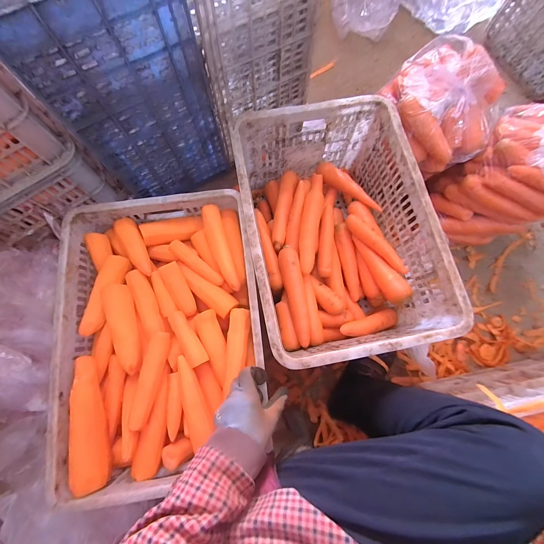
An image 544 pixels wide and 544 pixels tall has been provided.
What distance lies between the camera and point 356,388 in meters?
0.552

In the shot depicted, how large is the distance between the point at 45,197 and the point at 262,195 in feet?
1.673

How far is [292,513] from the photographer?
0.287m

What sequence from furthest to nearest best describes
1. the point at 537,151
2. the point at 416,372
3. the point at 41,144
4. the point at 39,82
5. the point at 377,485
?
the point at 416,372 → the point at 537,151 → the point at 41,144 → the point at 39,82 → the point at 377,485

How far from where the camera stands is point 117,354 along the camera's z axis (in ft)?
1.545

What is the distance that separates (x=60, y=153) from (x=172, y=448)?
0.578 meters

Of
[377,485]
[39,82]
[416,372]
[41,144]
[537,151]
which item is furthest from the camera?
[416,372]

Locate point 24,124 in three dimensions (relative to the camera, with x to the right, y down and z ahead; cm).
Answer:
(-40.2, -24.1, 42.7)

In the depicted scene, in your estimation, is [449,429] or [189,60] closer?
[449,429]

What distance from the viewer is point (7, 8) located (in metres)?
0.317

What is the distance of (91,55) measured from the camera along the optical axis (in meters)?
0.395

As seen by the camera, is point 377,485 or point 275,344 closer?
point 377,485

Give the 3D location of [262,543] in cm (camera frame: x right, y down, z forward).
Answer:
(-1.1, 29.3, 28.4)

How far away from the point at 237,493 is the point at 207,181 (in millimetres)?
742

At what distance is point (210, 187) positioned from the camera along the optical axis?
0.822m

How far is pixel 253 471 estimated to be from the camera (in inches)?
12.82

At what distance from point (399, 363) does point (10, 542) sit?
902 millimetres

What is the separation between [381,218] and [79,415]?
747 millimetres

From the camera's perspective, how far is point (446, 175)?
2.320 ft

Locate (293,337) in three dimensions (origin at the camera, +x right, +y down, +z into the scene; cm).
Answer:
(4.8, 14.5, 58.4)

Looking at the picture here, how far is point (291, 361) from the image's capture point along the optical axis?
1.432 feet

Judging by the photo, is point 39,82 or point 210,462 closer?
point 210,462

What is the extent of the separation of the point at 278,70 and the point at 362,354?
650 millimetres
